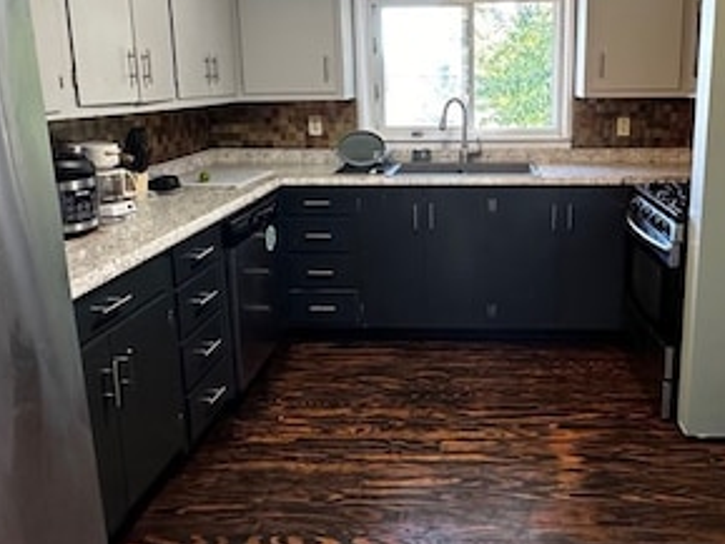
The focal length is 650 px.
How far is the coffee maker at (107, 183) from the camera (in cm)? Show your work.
Endpoints: (96, 141), (126, 216)
True span ≈ 30.4 cm
Span in the image = sqrt((126 - 96)^2 + (216 - 141)^2) = 81 px
Distance from the camera = focal length * true span / span in the image = 650 * 30.4 / 81 = 244.0 cm
